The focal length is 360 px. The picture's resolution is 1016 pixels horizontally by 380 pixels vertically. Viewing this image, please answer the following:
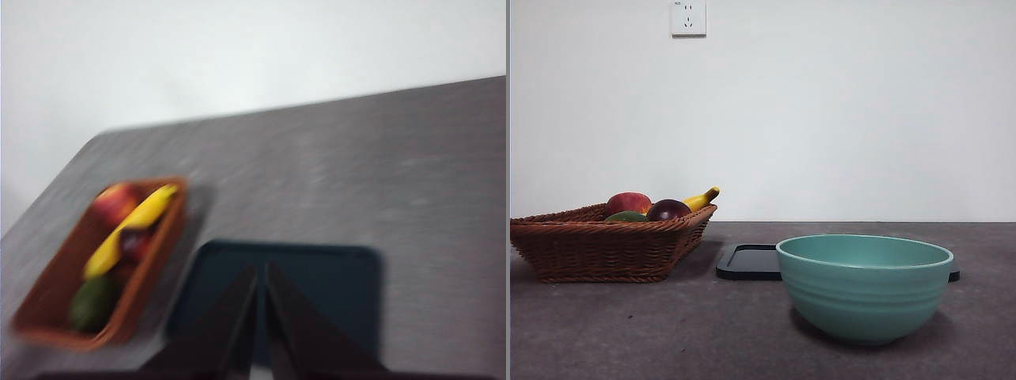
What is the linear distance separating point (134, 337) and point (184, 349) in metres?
0.473

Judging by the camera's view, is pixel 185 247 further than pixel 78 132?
No

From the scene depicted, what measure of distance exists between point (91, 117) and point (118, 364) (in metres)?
0.721

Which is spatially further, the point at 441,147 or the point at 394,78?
the point at 394,78

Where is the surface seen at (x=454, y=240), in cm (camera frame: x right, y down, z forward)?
(23.1, 6.2, 42.5)

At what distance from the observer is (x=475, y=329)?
13.93 inches

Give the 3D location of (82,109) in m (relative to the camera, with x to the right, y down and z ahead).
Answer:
(-0.480, -0.215, 0.973)

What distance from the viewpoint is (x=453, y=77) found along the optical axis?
0.620m

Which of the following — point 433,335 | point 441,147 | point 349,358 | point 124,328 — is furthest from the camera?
point 441,147

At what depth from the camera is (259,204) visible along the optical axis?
0.583m

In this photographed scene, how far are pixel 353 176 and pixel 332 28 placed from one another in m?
0.269

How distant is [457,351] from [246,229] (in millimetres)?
312

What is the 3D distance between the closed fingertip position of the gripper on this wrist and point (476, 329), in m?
0.332

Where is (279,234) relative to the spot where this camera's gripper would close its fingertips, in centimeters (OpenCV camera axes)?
(2.9, 3.8, 40.1)

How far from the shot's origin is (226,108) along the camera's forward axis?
825 millimetres

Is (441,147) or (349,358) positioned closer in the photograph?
(349,358)

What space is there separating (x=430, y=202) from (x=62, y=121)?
996 millimetres

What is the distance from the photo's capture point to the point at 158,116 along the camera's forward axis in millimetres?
904

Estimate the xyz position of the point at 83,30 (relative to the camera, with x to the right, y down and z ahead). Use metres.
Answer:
(-0.384, -0.346, 0.781)

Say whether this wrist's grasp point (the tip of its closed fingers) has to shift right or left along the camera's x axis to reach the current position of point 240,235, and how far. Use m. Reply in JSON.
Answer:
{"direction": "left", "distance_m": 0.030}

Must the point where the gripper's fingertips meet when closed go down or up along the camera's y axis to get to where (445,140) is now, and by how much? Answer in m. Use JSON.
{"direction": "up", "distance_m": 0.103}

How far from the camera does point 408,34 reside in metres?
0.591

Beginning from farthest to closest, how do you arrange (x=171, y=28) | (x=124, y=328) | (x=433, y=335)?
(x=171, y=28), (x=124, y=328), (x=433, y=335)

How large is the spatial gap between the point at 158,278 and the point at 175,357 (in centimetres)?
49.7

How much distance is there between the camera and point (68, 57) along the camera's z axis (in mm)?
852

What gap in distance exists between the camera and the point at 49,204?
824 mm

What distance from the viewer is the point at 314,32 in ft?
2.090
